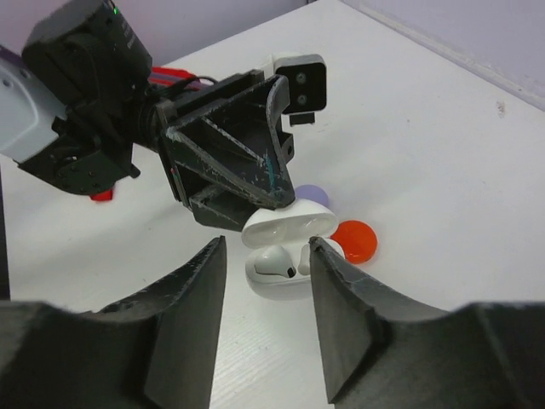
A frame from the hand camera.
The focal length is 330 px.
- depth to the white charging case at [285, 228]: 16.1 cm
- depth to the red round disc at [353, 241]: 34.7 cm
- depth to the point at [208, 296]: 10.5 cm
- depth to the point at [377, 319]: 6.1 cm
- depth to the point at [273, 113]: 21.3 cm
- depth to the point at [410, 43]: 56.7 cm
- the point at [288, 380] distance from lens: 29.7 cm
